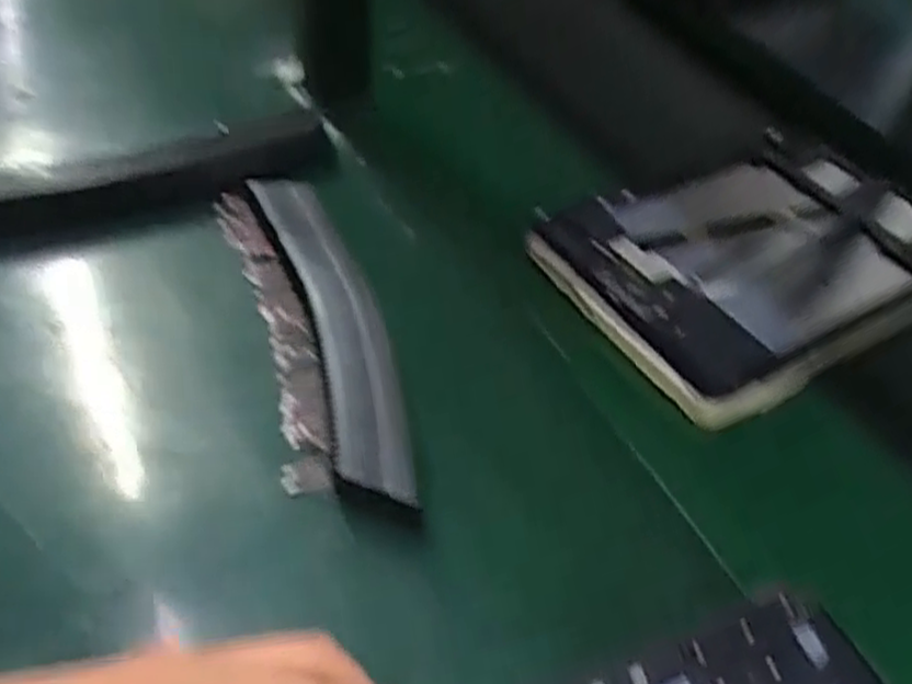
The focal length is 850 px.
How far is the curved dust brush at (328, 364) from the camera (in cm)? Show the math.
Edges: (279, 180), (354, 487)
Physical size parallel to the image plane ~ 15.7 cm
Apparent size = sqrt((354 - 279)**2 + (487 - 180)**2) = 316 px
Depth = focal length * physical size / apparent size = 850 * 15.7 / 316 = 42.2 cm
